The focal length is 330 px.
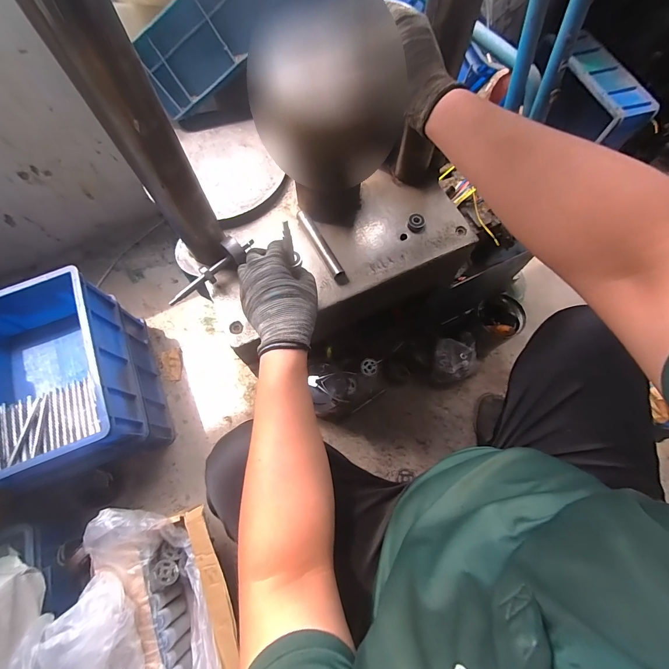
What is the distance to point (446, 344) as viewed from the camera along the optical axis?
85.8 cm

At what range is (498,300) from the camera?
0.82m

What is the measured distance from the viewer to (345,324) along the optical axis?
930 mm

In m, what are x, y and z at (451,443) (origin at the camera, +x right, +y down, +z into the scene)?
(0.307, 0.286, 0.869)

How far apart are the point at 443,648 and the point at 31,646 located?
74.8 centimetres

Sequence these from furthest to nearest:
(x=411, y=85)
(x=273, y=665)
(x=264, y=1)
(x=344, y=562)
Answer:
(x=264, y=1)
(x=344, y=562)
(x=411, y=85)
(x=273, y=665)

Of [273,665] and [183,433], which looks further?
[183,433]

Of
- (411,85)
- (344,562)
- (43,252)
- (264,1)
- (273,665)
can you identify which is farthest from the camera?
(43,252)

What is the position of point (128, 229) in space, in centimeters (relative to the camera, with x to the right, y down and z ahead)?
(-67.2, -34.3, 108.4)

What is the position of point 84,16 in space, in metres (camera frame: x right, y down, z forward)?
(-0.195, -0.249, 0.260)

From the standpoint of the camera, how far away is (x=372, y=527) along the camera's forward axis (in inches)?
17.36

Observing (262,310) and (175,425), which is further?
(175,425)

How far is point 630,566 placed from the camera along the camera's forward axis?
0.677 ft

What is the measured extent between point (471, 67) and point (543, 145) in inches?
22.16

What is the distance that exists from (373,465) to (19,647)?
72.6cm

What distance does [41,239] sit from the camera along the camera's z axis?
3.259 feet

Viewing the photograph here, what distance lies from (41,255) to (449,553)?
1327 mm

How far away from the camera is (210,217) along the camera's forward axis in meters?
0.50

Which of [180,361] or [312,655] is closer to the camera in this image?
[312,655]

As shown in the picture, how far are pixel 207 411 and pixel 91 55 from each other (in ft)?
2.56

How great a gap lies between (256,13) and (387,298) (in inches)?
24.88

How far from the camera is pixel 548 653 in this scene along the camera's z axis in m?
0.19

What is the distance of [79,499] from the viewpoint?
76.8 centimetres
